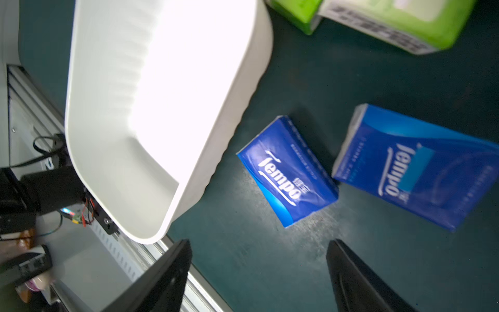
Compute the up-down displacement of the dark blue pack located at (287, 172) from the gripper's pointing axis in the end effector's frame.
=> up: 0.4 inches
Looking at the gripper, is the dark blue pack located at (287, 172) off to its left or its right?
A: left
B: right
=> B
Where along the depth axis is the dark blue pack located at (287, 172), counting from the camera?
A: 5.7 inches
B: 3.4 inches
=> A
